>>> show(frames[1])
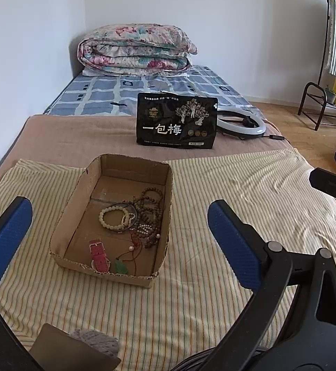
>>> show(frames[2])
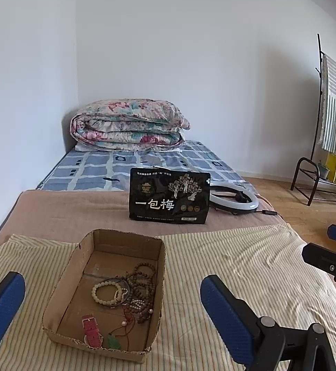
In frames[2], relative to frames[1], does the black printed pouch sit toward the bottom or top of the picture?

Bottom.

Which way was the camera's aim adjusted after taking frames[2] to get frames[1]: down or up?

Down.

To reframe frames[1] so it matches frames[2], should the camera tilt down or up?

Up.

